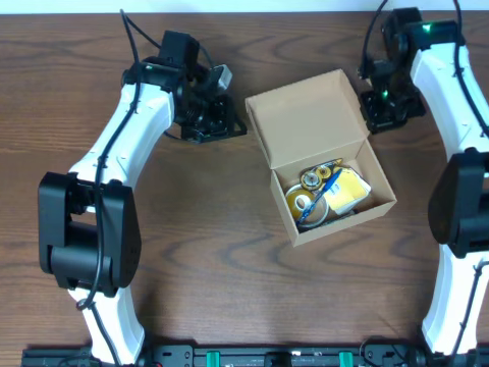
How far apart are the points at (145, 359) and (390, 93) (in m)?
0.56
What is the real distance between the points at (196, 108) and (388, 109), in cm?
31.6
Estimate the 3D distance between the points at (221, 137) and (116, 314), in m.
0.34
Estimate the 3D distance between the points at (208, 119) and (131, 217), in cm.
30.1
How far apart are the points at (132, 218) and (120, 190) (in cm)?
4.0
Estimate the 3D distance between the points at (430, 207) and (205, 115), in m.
0.37
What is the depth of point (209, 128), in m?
0.77
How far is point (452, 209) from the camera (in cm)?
52.4
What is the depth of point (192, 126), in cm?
75.2
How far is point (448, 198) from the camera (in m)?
0.53
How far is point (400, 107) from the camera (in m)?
0.76
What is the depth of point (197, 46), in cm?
72.0
